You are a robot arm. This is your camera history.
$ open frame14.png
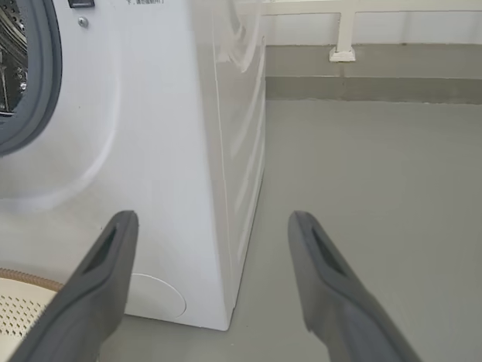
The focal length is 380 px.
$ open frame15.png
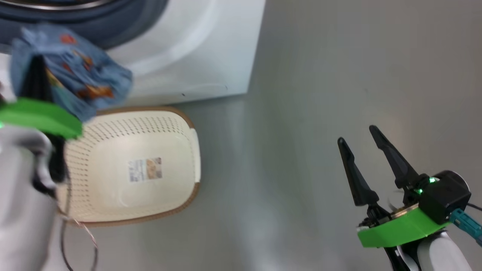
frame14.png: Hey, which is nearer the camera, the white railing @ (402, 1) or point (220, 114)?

Closer: point (220, 114)

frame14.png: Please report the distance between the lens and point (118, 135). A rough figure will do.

Close to 323 mm.

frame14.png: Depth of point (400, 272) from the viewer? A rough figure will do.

I'd estimate 593 mm.

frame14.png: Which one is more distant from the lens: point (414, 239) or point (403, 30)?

I think point (403, 30).

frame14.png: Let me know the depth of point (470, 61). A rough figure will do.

1012 mm, roughly.

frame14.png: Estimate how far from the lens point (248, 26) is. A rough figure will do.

Approximately 449 mm.

